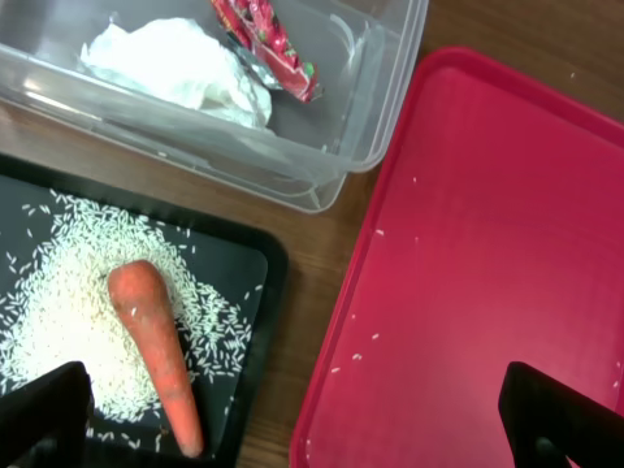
- Point to the crumpled napkin.
- (176, 65)
- Tell me if the red wrapper is nearer to the camera than 200 millimetres. Answer yes or no.
- No
- Can you see the orange carrot? Answer yes or no.
- Yes
